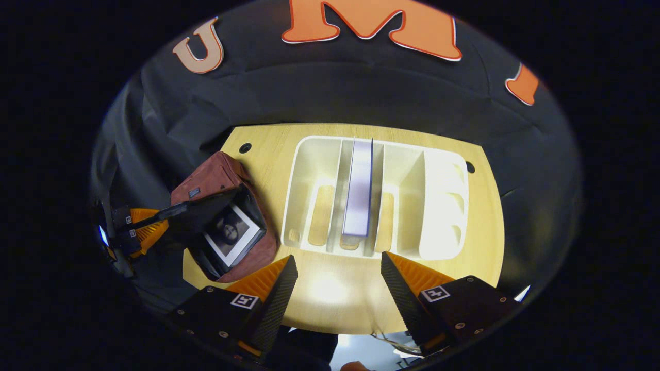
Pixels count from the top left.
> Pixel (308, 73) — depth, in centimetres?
Approximately 31.2 centimetres
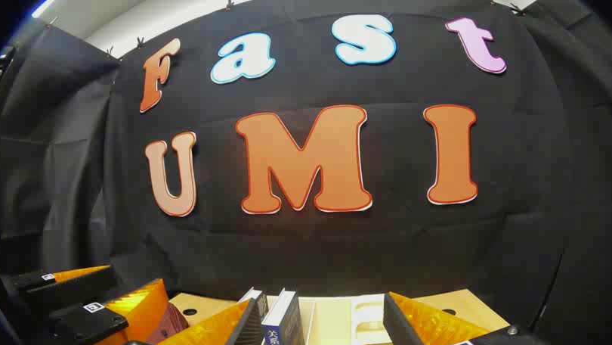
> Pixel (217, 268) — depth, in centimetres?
Approximately 72.2 centimetres
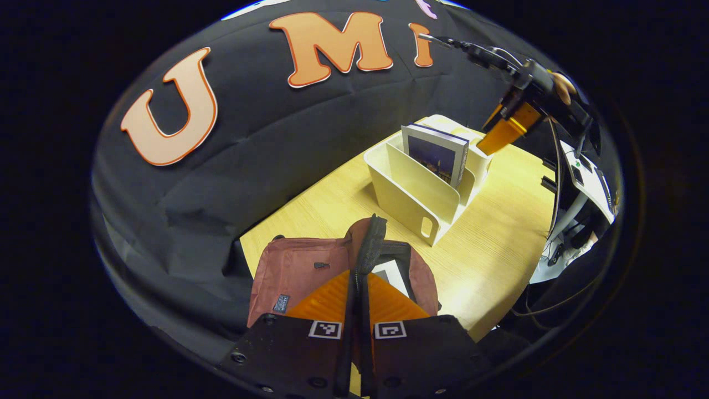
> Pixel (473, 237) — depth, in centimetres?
Approximately 39.5 centimetres
